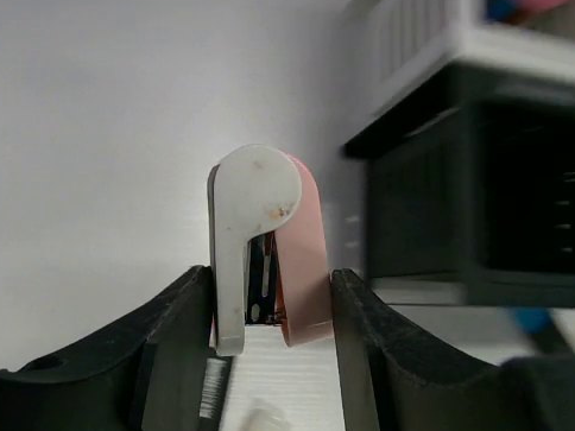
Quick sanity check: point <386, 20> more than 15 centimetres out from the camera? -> yes
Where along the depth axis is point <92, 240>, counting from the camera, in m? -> ~0.260 metres
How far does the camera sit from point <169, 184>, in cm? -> ~27.6 centimetres
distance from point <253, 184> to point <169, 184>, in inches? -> ~5.9 inches
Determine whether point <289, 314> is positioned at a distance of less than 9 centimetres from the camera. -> no
